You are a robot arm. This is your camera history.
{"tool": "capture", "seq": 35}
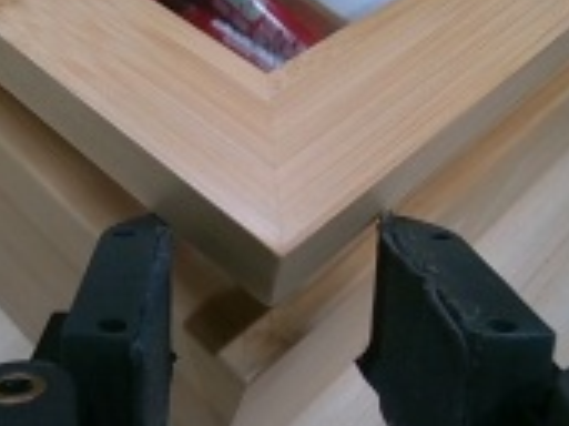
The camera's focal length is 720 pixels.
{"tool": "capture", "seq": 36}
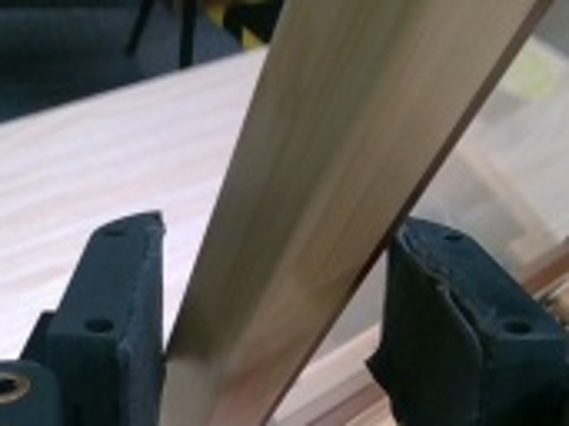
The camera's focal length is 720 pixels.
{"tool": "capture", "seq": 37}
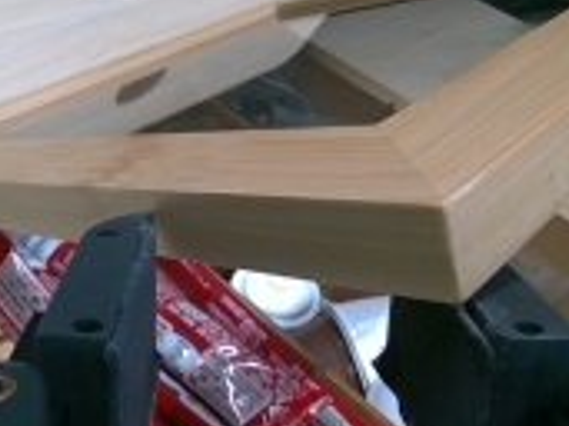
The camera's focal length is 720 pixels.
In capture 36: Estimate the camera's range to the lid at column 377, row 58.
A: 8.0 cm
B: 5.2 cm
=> A
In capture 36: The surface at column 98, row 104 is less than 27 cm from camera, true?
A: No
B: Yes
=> A
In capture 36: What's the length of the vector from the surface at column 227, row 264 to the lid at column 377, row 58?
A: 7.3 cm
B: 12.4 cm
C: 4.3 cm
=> C
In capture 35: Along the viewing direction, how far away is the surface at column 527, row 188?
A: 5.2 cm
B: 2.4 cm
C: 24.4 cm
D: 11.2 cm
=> C
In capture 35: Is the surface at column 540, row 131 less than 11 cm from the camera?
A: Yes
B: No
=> B
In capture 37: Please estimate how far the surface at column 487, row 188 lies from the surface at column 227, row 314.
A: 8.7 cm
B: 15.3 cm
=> B
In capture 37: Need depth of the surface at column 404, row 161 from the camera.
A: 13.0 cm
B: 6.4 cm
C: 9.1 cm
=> C
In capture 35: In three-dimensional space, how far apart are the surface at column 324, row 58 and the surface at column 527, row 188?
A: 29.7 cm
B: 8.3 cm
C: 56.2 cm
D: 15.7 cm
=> D
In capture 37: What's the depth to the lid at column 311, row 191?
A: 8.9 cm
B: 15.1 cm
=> A
